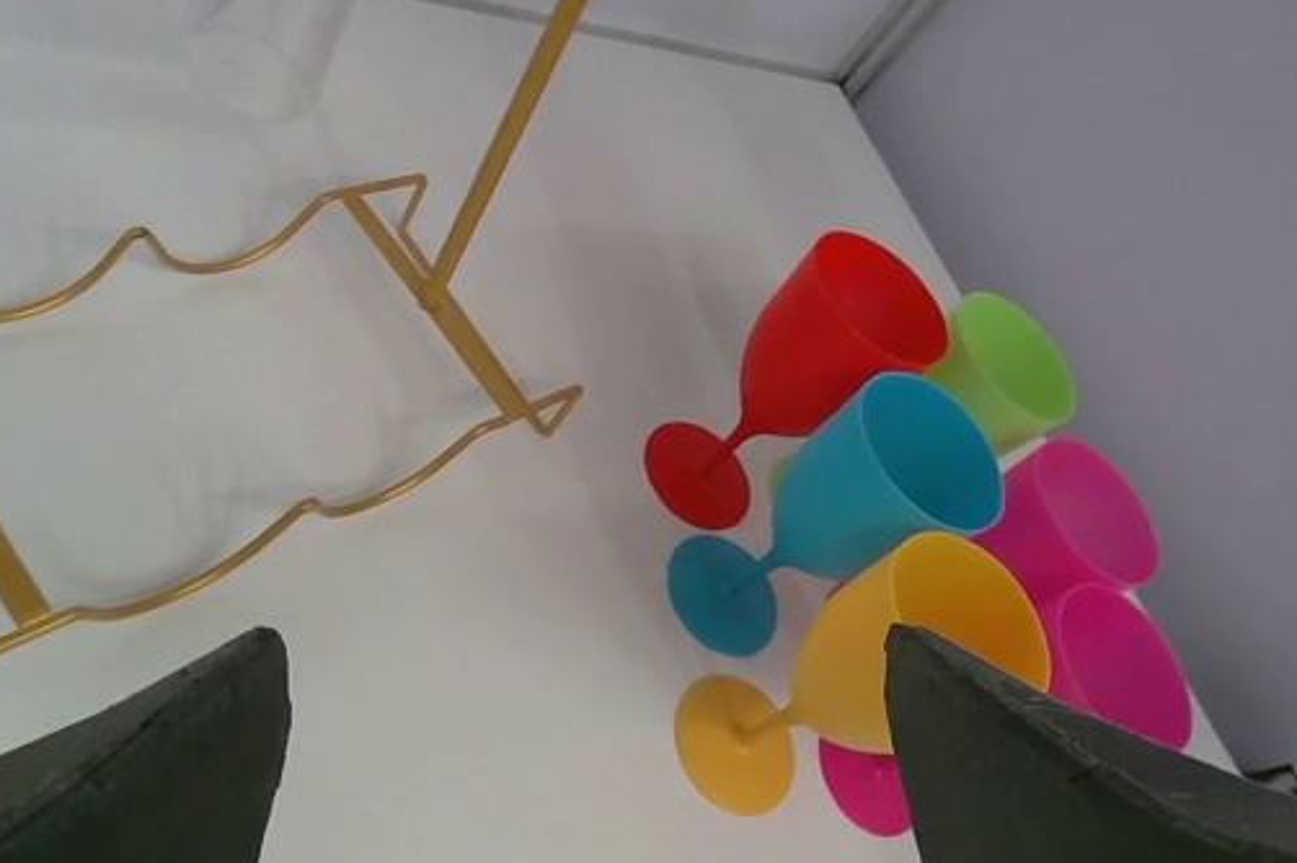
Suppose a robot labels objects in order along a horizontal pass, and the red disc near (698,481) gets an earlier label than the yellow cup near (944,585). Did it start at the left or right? Left.
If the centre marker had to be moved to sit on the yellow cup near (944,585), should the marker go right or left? Right.
